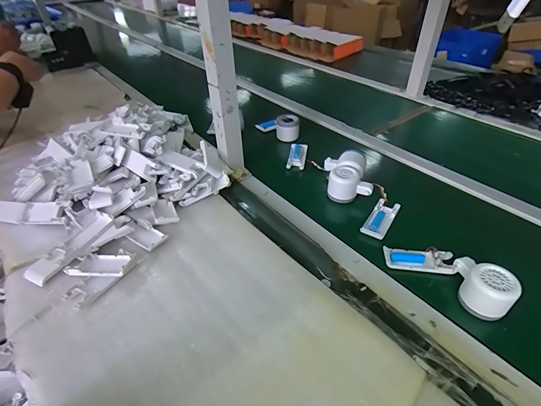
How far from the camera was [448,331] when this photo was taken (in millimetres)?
405

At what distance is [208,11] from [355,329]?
0.52 m

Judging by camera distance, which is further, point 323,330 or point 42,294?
point 42,294

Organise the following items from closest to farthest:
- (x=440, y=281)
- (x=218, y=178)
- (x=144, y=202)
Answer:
1. (x=440, y=281)
2. (x=144, y=202)
3. (x=218, y=178)

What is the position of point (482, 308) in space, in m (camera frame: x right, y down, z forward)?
(0.277, 0.137, 0.412)

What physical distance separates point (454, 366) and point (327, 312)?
0.16 m

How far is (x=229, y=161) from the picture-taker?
0.67 m

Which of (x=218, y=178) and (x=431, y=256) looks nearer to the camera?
(x=431, y=256)

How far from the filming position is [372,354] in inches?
15.08

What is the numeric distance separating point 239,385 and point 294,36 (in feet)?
4.88

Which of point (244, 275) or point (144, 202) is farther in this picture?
point (144, 202)

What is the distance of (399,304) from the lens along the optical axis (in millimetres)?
437

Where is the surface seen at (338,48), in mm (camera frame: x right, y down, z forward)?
(283, -646, 1314)

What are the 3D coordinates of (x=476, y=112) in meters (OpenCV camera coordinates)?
(0.592, -0.261, 0.904)

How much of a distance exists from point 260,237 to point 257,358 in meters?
0.20

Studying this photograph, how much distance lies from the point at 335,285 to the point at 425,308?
12.4 centimetres

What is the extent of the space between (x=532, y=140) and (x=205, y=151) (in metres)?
0.75

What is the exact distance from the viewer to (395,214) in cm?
57.9

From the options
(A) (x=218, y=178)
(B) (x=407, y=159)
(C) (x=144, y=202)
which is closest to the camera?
(C) (x=144, y=202)

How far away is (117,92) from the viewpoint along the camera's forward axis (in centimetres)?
108.0

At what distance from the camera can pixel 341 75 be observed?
1.16 meters

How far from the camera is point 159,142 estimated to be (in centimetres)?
62.1

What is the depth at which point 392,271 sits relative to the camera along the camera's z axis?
487 millimetres
